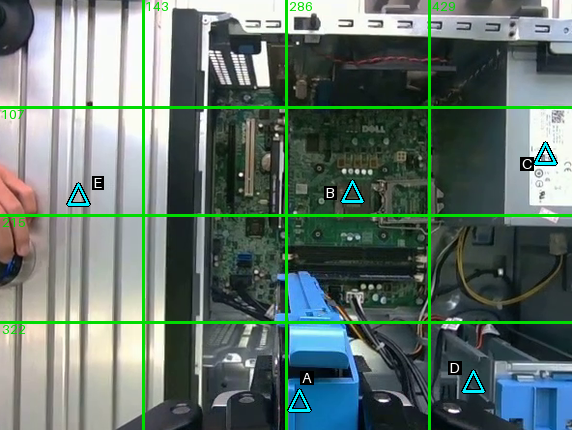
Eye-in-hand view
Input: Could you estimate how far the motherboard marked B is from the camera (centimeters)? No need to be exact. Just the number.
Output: 44
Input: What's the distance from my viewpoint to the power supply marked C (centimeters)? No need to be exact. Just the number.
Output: 30
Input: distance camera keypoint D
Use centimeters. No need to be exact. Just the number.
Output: 32
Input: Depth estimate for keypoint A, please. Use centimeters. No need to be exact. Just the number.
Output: 12
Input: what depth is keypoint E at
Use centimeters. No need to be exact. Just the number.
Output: 46
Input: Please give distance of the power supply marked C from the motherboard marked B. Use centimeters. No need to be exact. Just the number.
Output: 19
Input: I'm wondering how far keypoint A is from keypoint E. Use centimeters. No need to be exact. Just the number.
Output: 44
